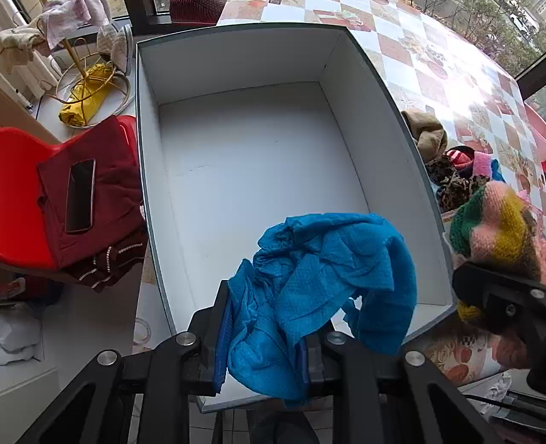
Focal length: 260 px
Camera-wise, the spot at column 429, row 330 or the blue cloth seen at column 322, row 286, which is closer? blue cloth seen at column 322, row 286
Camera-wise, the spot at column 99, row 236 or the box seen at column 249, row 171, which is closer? box seen at column 249, row 171
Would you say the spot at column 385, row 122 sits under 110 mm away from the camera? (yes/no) No.
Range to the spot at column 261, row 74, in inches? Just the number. 10.2
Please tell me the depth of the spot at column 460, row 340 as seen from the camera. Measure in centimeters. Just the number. 25.8
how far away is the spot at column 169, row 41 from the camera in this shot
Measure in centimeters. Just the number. 17.1
